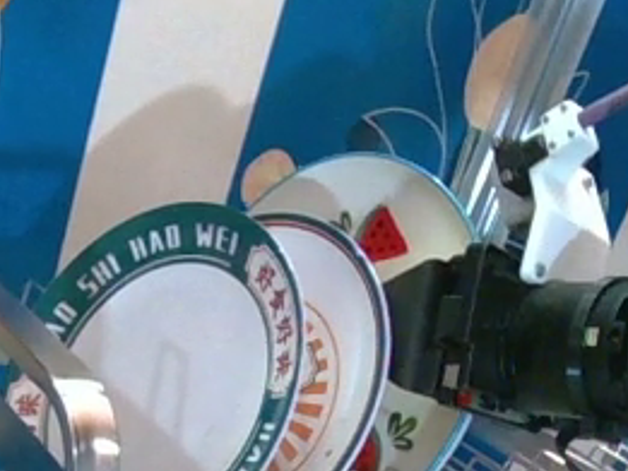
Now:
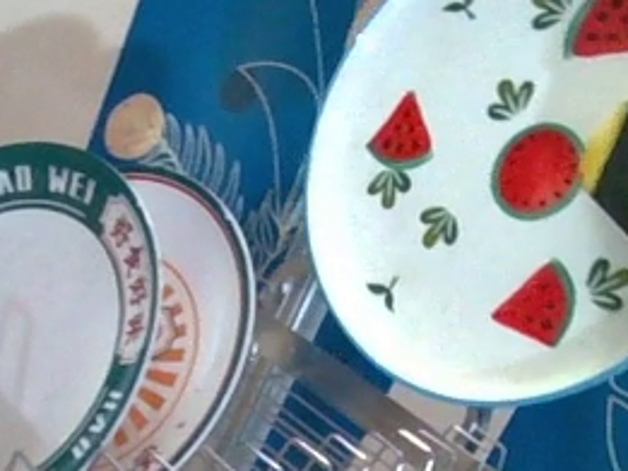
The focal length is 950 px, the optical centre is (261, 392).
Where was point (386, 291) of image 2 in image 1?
hidden
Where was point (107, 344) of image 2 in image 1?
[258, 381]
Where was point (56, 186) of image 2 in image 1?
[203, 241]
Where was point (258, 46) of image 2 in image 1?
[381, 94]
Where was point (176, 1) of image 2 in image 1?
[301, 61]
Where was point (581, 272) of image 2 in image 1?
out of view
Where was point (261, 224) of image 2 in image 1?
hidden
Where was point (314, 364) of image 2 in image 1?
hidden
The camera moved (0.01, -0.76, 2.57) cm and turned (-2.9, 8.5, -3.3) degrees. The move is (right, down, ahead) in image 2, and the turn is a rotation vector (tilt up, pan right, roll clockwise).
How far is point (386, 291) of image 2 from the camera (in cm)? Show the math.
In image 1: hidden, so can't triangulate
Depth ~ 42.2 cm
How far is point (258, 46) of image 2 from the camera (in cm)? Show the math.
In image 1: (381, 94)
Lens distortion: small
With the camera's turn undone = (381, 94) rotated by (2.9, -8.5, 3.3) degrees = (259, 47)
Shift in x = 259 - 258 = 1 px, too small to triangulate
Depth ~ 71.5 cm
